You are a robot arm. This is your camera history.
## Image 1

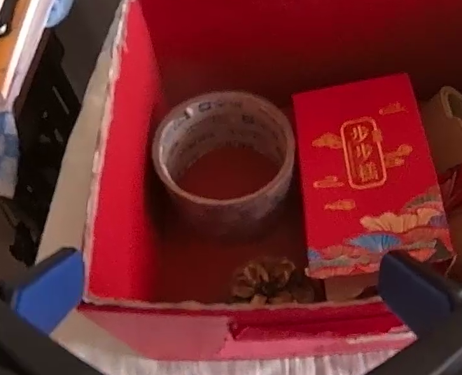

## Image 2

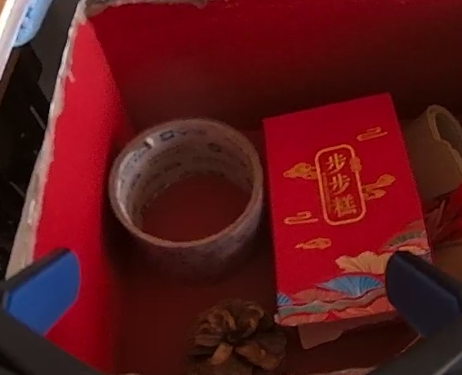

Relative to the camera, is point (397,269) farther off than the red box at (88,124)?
No

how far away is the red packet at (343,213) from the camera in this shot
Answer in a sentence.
As far as I can tell, the red packet at (343,213) is 24.7 cm from the camera.

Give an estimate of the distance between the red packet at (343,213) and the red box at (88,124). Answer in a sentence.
The actual distance between the red packet at (343,213) and the red box at (88,124) is close to 14.1 cm.

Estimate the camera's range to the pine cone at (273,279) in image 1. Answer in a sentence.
The pine cone at (273,279) in image 1 has a depth from the camera of 25.5 cm.

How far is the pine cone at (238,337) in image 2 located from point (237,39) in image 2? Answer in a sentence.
The segment joining the pine cone at (238,337) in image 2 and point (237,39) in image 2 has a length of 16.1 cm.

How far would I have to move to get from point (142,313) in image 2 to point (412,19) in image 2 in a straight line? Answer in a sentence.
The actual distance between point (142,313) in image 2 and point (412,19) in image 2 is close to 23.2 cm.

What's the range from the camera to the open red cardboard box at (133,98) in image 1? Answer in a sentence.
The estimated depth of the open red cardboard box at (133,98) in image 1 from the camera is 25.0 cm.

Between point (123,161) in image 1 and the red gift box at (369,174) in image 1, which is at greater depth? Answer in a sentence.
Between point (123,161) in image 1 and the red gift box at (369,174) in image 1, the one lying at greater depth is the red gift box at (369,174) in image 1.

